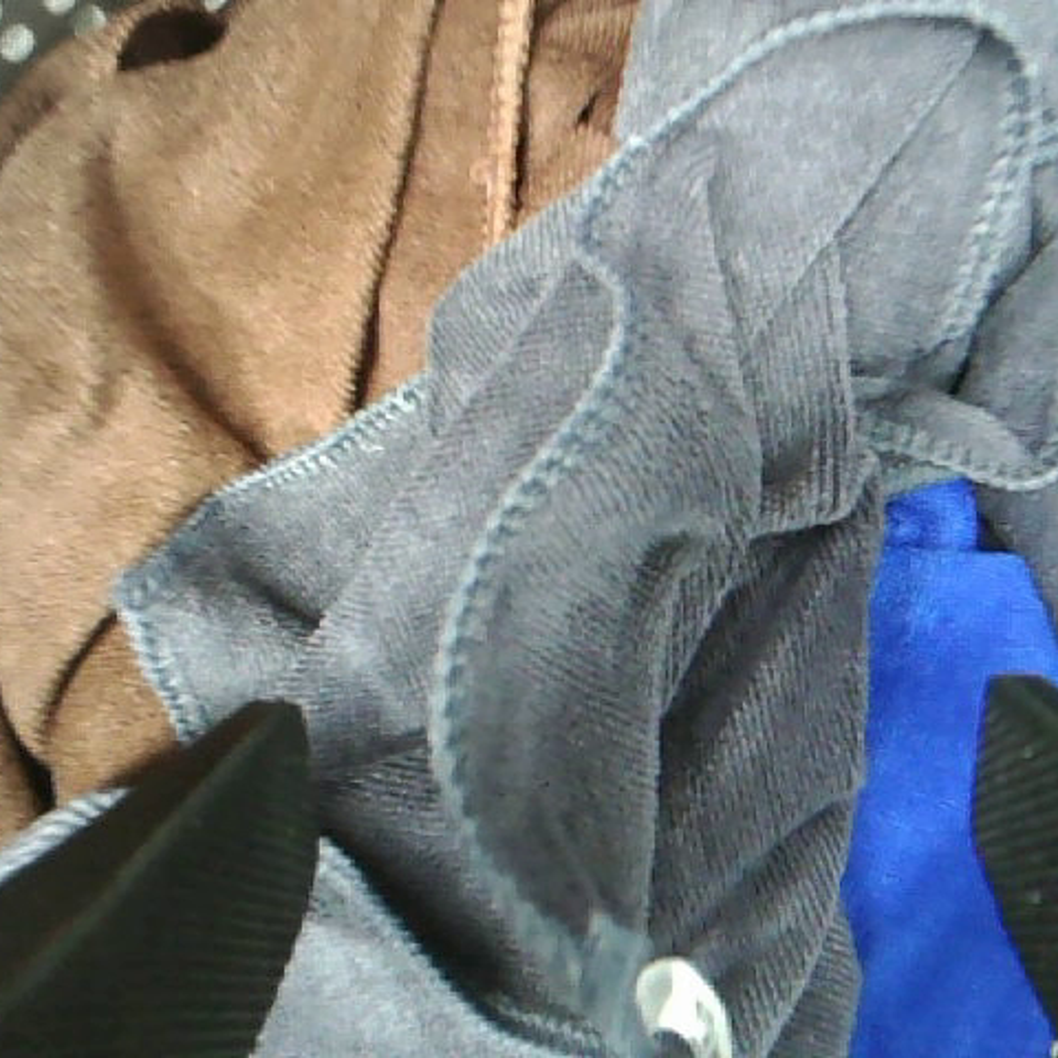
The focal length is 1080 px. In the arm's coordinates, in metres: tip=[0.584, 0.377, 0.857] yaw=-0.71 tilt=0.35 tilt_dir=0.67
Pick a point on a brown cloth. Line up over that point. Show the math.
Brown cloth: pixel (203, 230)
Where the gripper would land: (614, 708)
Gap right in the picture ≈ -0.065 m
Gap up in the picture ≈ 0.071 m
Picture right, in the arm's axes = (cos(yaw), sin(yaw)) = (cos(-0.71), sin(-0.71)) = (0.758, -0.652)
Picture up, in the arm's axes = (-sin(yaw), cos(yaw)) = (0.652, 0.758)
Move = gap right × picture right + gap up × picture up = -0.065 × (0.758, -0.652) + 0.071 × (0.652, 0.758) = (-0.003, 0.096) m
Target = tip + move = (0.584, 0.377) + (-0.003, 0.096) = (0.581, 0.473) m
Distance to move = √((-0.003)² + 0.096²) = 0.096 m
Already lined up (within 0.02 m)? 0.096 ≥ 0.02, so no
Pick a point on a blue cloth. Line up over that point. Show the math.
Blue cloth: pixel (957, 611)
Where the gripper would land: (614, 708)
Gap right in the picture ≈ 0.063 m
Gap up in the picture ≈ 0.008 m
Picture right, in the arm's axes = (cos(yaw), sin(yaw)) = (cos(-0.71), sin(-0.71)) = (0.758, -0.652)
Picture up, in the arm's axes = (-sin(yaw), cos(yaw)) = (0.652, 0.758)
Move = gap right × picture right + gap up × picture up = 0.063 × (0.758, -0.652) + 0.008 × (0.652, 0.758) = (0.053, -0.035) m
Target = tip + move = (0.584, 0.377) + (0.053, -0.035) = (0.637, 0.342) m
Distance to move = √(0.053² + (-0.035)²) = 0.064 m
Already lined up (within 0.02 m)? 0.064 ≥ 0.02, so no
